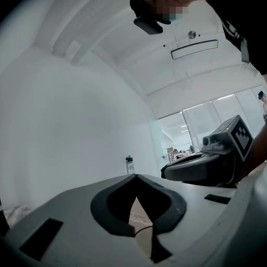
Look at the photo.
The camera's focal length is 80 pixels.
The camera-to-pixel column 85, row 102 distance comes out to 59 cm.
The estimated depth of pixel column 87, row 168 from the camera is 47 cm.
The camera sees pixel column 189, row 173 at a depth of 9 cm.
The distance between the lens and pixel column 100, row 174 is 54 cm.
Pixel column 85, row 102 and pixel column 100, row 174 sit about 60 cm from each other.
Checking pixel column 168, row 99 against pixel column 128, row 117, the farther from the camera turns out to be pixel column 168, row 99.
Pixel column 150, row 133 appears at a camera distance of 171 cm.
